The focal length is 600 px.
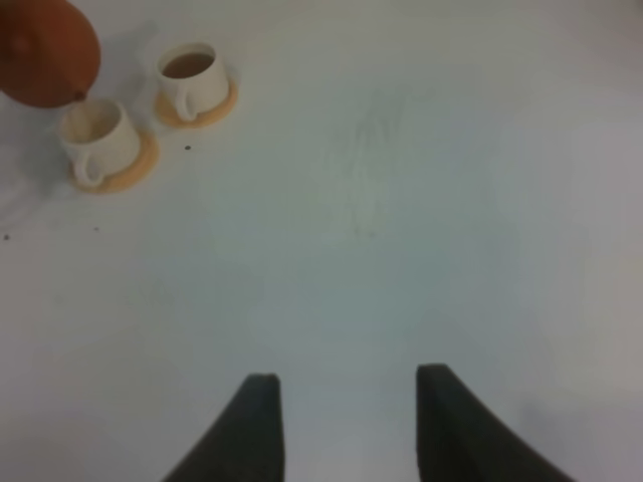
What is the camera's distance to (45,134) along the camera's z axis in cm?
57.6

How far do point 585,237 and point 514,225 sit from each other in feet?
0.159

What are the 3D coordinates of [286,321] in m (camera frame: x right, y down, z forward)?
(-0.023, 0.054, 0.423)

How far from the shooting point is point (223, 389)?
397 millimetres

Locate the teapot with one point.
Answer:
[45, 45]

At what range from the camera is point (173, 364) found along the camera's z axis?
41.2 cm

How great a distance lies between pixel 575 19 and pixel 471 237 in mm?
297

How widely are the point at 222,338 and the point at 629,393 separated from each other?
344mm

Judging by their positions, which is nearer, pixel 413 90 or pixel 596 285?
pixel 596 285

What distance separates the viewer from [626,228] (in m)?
0.440

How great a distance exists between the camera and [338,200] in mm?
487

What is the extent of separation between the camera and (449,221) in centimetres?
46.1

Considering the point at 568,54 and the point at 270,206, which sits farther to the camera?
the point at 568,54

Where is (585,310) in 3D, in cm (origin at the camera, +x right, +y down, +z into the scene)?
(17.6, 4.4, 40.3)

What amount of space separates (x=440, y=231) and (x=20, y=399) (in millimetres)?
316

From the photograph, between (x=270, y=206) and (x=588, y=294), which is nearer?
(x=588, y=294)

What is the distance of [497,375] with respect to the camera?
382 millimetres

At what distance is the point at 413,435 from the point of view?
0.363 metres
